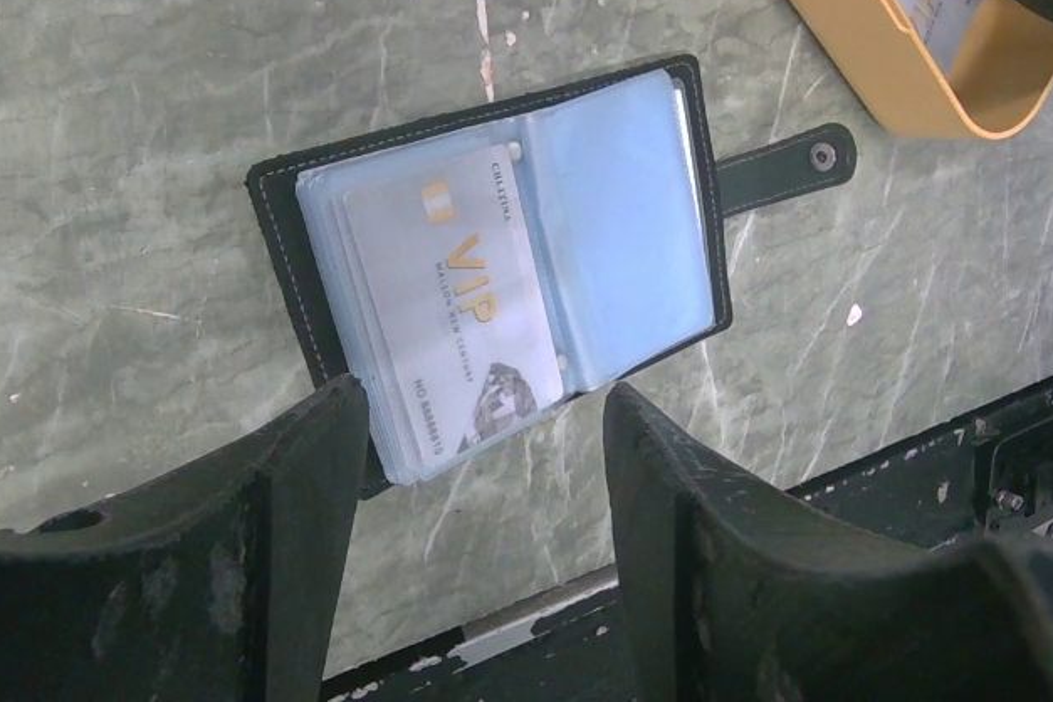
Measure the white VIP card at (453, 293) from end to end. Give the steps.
Physical size ~ 8.6 cm
Edges: (423, 166), (489, 438)
Apparent size = sqrt((489 - 423)**2 + (438 - 166)**2) = 280 px
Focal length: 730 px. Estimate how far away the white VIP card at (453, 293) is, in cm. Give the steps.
Distance = focal length * physical size / apparent size = 730 * 8.6 / 280 = 22.4 cm
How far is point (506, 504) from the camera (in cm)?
25.4
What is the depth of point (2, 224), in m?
0.171
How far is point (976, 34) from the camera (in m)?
0.313
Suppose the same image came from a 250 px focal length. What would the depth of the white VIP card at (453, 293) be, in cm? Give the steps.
Distance = focal length * physical size / apparent size = 250 * 8.6 / 280 = 7.7 cm
